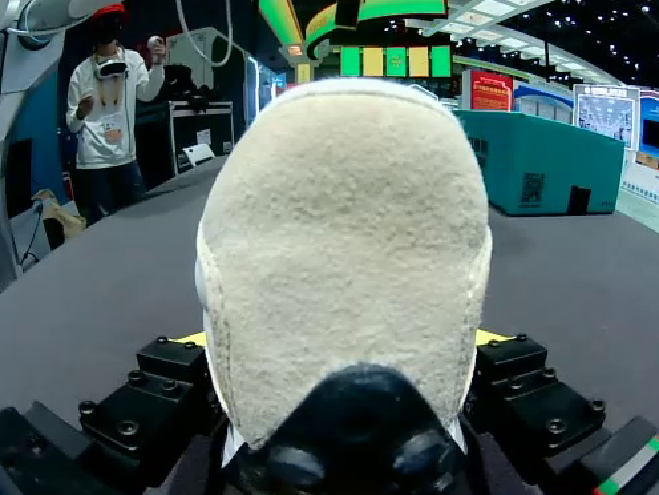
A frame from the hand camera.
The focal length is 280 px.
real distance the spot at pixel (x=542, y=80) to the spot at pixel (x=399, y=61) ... 4.16 m
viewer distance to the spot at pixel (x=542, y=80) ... 4.97 m
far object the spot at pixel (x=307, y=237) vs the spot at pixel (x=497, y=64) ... the spot at pixel (x=497, y=64)
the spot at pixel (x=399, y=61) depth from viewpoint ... 5.91 m
